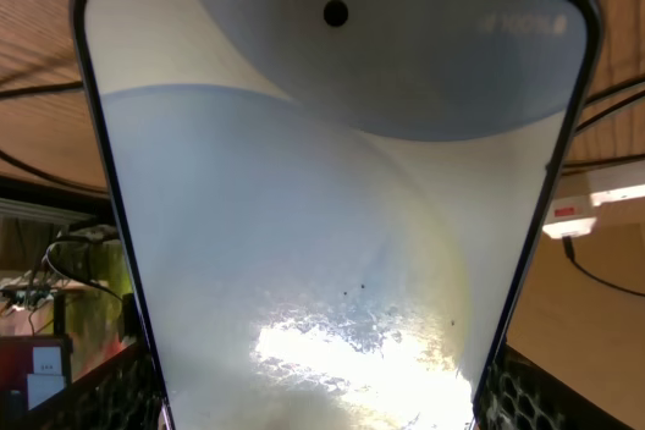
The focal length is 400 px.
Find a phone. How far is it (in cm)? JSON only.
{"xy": [334, 133], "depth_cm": 6.4}
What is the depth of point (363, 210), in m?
0.07
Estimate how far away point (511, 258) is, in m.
0.07
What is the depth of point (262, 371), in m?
0.09
